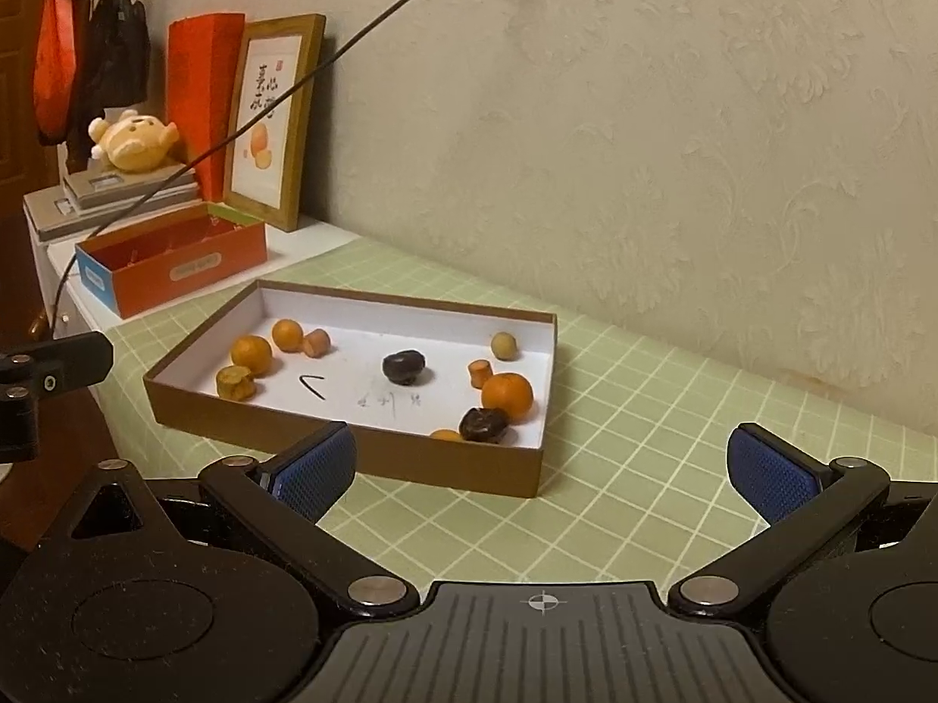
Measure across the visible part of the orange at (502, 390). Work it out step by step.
Physical span ≈ 4.1 cm
Opposite edges: (486, 382), (531, 406)
Apparent span = √((531 − 486)² + (406 − 382)²) = 51 px
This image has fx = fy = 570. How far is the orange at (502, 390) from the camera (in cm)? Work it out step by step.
Distance = focal length × physical span / apparent span = 570 × 4.1 / 51 = 45.8 cm
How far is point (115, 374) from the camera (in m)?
0.441
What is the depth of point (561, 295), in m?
0.697
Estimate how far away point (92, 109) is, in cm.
104.6
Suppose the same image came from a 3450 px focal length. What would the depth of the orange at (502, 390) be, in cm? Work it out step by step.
Distance = focal length × physical span / apparent span = 3450 × 4.1 / 51 = 277.4 cm
